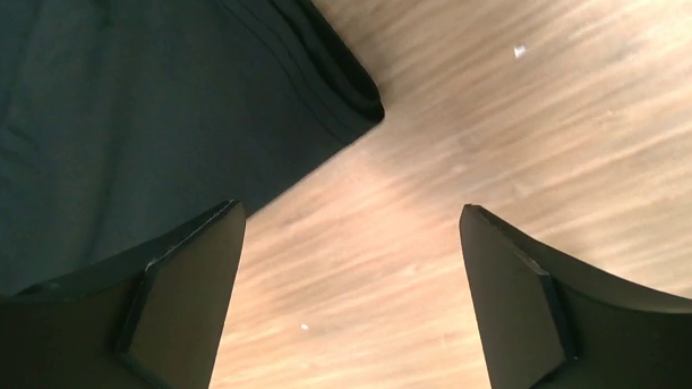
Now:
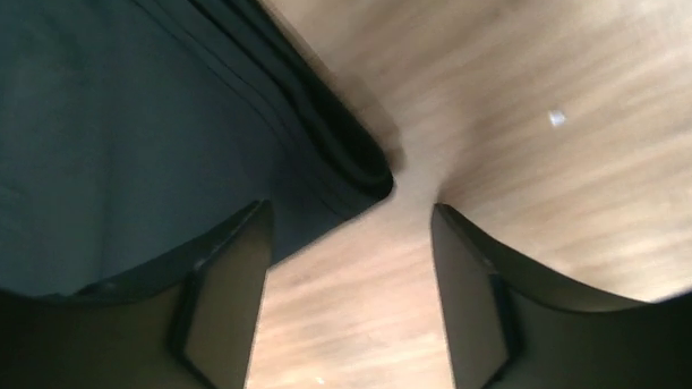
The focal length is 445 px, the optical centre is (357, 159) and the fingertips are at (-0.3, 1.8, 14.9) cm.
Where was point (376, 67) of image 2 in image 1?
[371, 6]
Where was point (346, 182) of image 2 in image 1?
[347, 105]
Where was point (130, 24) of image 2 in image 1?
out of view
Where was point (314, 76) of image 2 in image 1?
[319, 15]
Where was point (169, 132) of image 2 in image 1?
[182, 69]
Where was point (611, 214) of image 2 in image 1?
[562, 135]
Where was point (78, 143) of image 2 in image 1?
[89, 84]
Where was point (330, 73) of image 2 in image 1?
[332, 12]
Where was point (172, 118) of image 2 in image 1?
[186, 56]
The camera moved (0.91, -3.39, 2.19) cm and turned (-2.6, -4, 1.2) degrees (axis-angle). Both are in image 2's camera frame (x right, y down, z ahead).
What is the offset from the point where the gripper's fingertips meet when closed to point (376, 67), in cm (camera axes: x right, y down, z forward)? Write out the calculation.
Same point in image 1: (371, 6)
Lens distortion: small
Corrected for the turn = (371, 6) rotated by (2.6, 4, -1.2) degrees = (399, -18)
Parallax in y = -18 - 67 = -85 px
Pixels from centre = -18 - 159 = -177 px
Depth = (focal length · move down - pixels from centre · move ahead) / parallax = (445 · (-3.39) - (-177) · 2.19) / (-85) = (-1508.55 - (-387.63)) / (-85) = -1120.92 / (-85) = 13.2 cm
Right of the camera = (x - centre x) · depth / focal length = (376 - 357) · 13.2 / 445 = 0.6 cm
Down from the camera = (y - centre y) · depth / focal length = (67 - 159) · 13.2 / 445 = -2.7 cm
Offset = (right, down, depth) - fingertips = (0.6, -2.7, 13.2) - (-0.3, 1.8, 14.9) = (0.9, -4.5, -1.7) cm
Between the fingers? no
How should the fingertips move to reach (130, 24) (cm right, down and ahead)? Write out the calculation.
Same point in image 1: out of view, so can't triangulate
Estimated depth ≈ 14.4 cm
Right of the camera = (x - centre x) · depth / focal length = (130 - 357) · 14.4 / 445 = -7.3 cm
Down from the camera = (y - centre y) · depth / focal length = (24 - 159) · 14.4 / 445 = -4.4 cm
Offset = (right, down, depth) - fingertips = (-7.3, -4.4, 14.4) - (-0.3, 1.8, 14.9) = (-7.0, -6.2, -0.5) cm
Between the fingers? no
